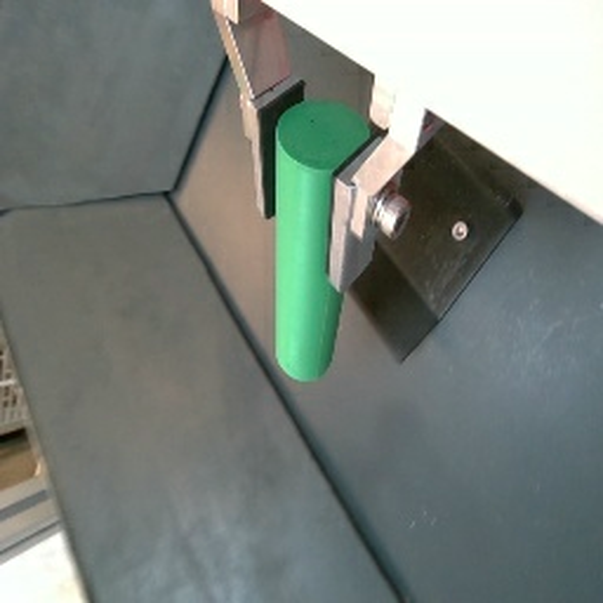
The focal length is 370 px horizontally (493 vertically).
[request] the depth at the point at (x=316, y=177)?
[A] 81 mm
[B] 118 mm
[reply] [B]
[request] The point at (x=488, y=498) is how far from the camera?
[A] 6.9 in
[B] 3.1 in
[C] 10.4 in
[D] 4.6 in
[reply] [C]
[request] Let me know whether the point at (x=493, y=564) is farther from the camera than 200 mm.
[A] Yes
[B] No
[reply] [A]
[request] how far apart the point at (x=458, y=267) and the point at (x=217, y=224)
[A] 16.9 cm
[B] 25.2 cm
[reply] [B]
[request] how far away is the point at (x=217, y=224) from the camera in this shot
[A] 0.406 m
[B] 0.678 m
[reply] [A]
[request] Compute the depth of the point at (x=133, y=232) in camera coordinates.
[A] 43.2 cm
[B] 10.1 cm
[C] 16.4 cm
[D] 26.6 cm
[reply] [A]
